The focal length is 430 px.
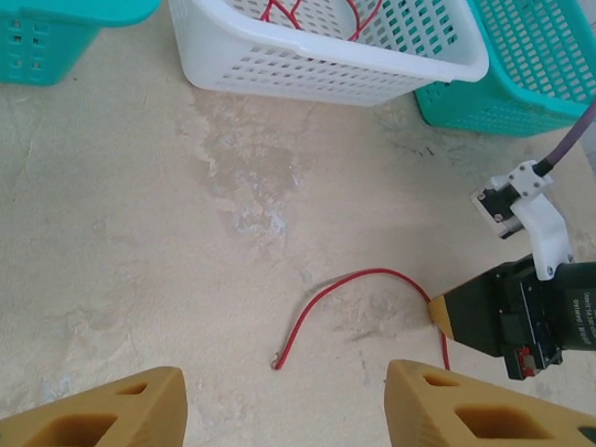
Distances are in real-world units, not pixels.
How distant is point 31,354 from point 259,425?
0.135 meters

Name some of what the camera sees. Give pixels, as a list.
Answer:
- red cable (375, 272)

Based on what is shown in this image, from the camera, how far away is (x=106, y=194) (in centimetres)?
26.0

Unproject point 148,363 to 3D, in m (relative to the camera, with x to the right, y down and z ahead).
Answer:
(-0.085, 0.080, 0.239)

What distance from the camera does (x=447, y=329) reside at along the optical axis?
1.120ft

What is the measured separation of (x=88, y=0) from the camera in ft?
0.585

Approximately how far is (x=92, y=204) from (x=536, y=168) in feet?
0.924

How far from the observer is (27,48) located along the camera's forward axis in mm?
211

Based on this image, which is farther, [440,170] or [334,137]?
[440,170]

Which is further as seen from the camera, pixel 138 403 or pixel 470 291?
pixel 470 291

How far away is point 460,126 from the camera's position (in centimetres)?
47.3

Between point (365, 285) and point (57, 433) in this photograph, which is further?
point (365, 285)

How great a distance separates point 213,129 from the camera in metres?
0.320

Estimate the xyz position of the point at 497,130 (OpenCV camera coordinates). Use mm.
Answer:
(229, -107, 504)

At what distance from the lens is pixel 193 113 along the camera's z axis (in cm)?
31.5

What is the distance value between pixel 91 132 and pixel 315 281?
0.184 metres

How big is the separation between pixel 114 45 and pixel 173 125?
7.1cm

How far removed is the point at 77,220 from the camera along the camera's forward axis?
0.807ft
